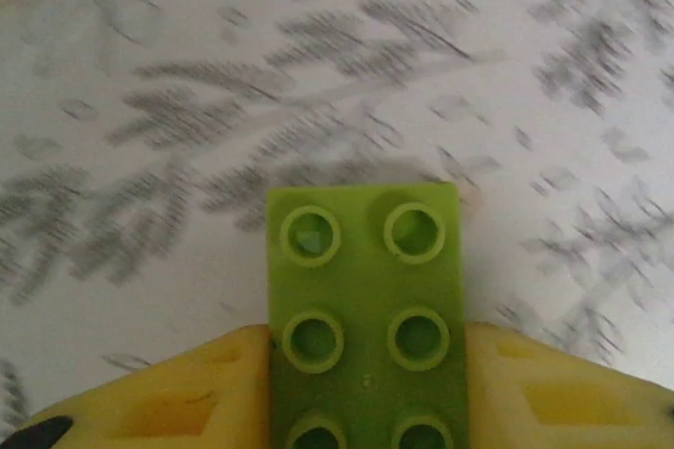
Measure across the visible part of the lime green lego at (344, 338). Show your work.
Actual size: about 3.0 cm
Edges: (273, 340), (465, 336)
Size in pixels = sqrt((465 - 273)^2 + (340 - 336)^2) = 192 px
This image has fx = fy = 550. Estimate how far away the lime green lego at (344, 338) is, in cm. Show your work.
Depth = focal length * actual size / size in pixels = 550 * 3.0 / 192 = 8.6 cm
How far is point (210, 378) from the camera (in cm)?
7.4
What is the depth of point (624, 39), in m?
0.102
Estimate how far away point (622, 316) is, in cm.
9.7
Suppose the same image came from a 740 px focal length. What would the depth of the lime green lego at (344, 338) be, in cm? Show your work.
Depth = focal length * actual size / size in pixels = 740 * 3.0 / 192 = 11.6 cm
